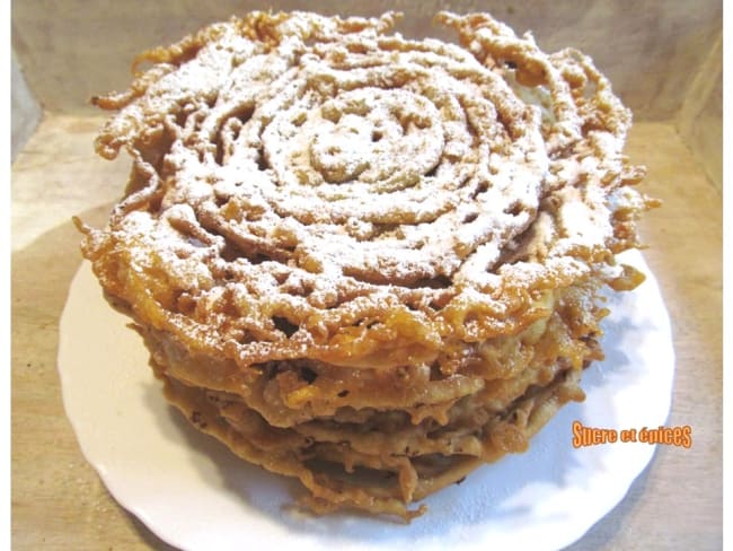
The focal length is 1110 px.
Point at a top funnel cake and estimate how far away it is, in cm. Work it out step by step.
Pixel: (367, 243)
Edges: (78, 225), (637, 274)
Apparent size = sqrt((637 - 78)^2 + (274 - 225)^2) = 561 px
Physical size ≈ 19.0 cm
Distance from the camera = focal length * physical size / apparent size = 1110 * 19.0 / 561 = 37.6 cm
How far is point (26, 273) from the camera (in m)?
0.492
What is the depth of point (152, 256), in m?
0.357
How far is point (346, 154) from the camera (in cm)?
39.6
